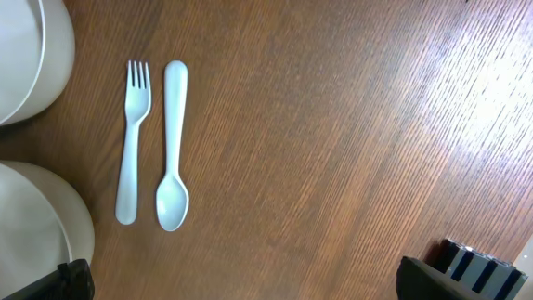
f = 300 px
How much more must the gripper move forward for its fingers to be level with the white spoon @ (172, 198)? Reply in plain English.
Along the gripper's pointing direction, the white spoon lies ahead of the fingertips by 0.184 m.
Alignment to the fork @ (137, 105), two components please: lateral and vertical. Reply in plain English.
Relative to where the gripper currently aims, the fork lies 0.096 m to the left and 0.005 m up.
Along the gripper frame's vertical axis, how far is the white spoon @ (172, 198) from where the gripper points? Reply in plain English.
The up/down move of the end effector in its own frame that lines it up with the white spoon @ (172, 198) is 0.080 m down.
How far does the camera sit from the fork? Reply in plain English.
Seen from the camera, the fork lies at a depth of 0.287 m.
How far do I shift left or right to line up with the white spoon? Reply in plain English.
The horizontal offset in the image from the tool tip to the white spoon is 0.065 m to the left.
